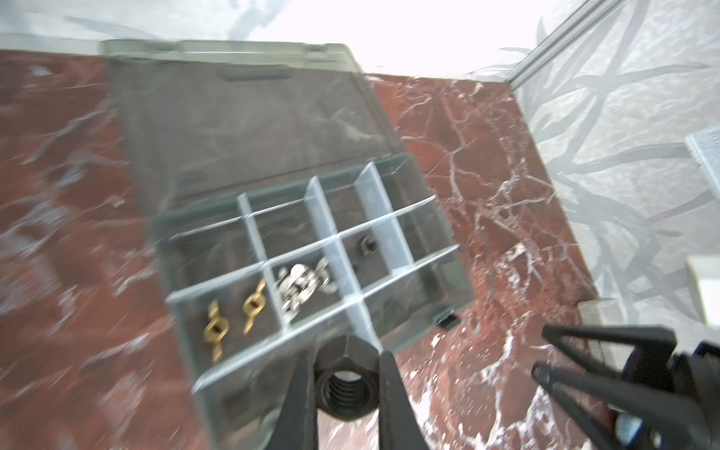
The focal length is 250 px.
Input: what is distance between point (494, 59) and the dark hex nut at (347, 373)
a) 96.9 centimetres b) 66.0 centimetres
Output: b) 66.0 centimetres
Input: Say whether the dark hex nut at (347, 373) is located less than 6 centimetres from the camera that shot this.
a) Yes b) No
Output: b) No
Input: Please determine how far apart point (506, 238) and the grey organiser case at (448, 288) are.
a) 65.8 centimetres b) 129.3 centimetres c) 33.5 centimetres d) 17.0 centimetres
Output: d) 17.0 centimetres
Input: For this image, is the camera closer to point (441, 82) or not, when compared with point (362, 186)?
a) Yes b) No
Output: b) No
Input: Tell me the distance from the camera to the grey organiser case at (448, 288).
a) 18.1 centimetres b) 35.1 centimetres
Output: b) 35.1 centimetres
